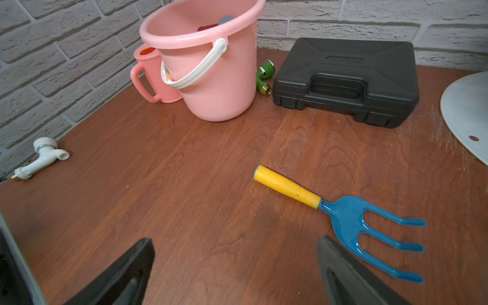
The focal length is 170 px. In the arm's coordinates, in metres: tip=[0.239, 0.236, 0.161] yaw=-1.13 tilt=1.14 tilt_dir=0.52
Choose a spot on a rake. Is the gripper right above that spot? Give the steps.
Rake: pixel (340, 219)
Spot straight below the gripper: (258, 274)
Offset right in the image ≈ 0.115 m
Offset up in the image ≈ 0.055 m
Image right, in the arm's axes = (cos(yaw), sin(yaw)) = (cos(-1.13), sin(-1.13)) = (0.427, -0.904)
Image up, in the arm's axes = (-sin(yaw), cos(yaw)) = (0.904, 0.427)
Move = offset right × image right + offset up × image up = 0.115 × (0.427, -0.904) + 0.055 × (0.904, 0.427) = (0.099, -0.080) m
Target = tip + move = (0.239, 0.236) + (0.099, -0.080) = (0.338, 0.156) m
Length of the move = √(0.099² + (-0.080)²) = 0.127 m
Lined up (within 0.02 m)? 0.127 ≥ 0.02, so no
